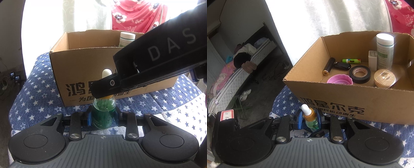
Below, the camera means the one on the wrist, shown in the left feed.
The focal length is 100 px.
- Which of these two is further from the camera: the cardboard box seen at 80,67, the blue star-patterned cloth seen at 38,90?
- the blue star-patterned cloth
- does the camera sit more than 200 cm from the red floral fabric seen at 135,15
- no
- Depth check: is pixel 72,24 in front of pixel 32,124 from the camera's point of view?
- no
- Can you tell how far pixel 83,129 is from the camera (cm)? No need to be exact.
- 14 cm
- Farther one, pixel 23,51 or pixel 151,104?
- pixel 23,51
